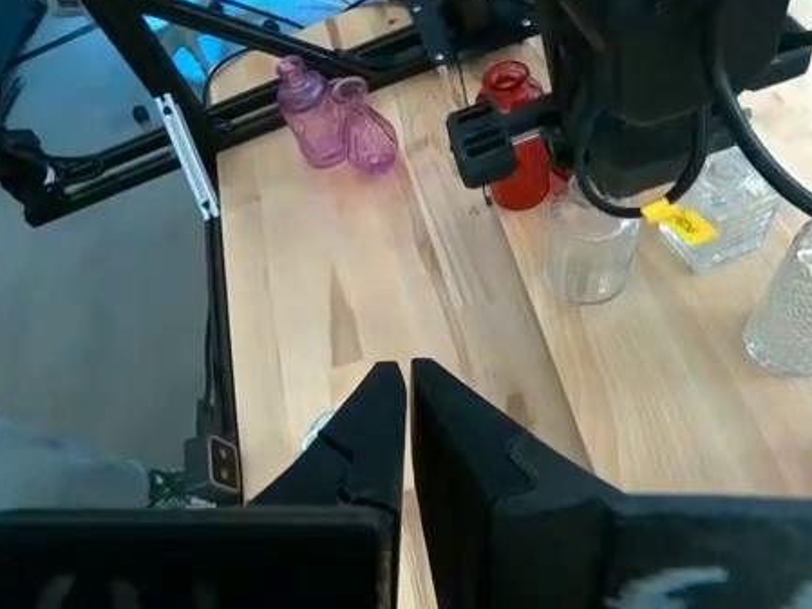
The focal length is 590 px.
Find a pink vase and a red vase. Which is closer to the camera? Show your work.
Pink vase: at (369, 136), depth ~ 62.3 cm
Red vase: at (510, 87), depth ~ 43.0 cm
Depths: 43.0 < 62.3
Closer to the camera: red vase
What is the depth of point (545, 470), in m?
0.07
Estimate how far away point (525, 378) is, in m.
0.49
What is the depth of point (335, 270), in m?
0.61
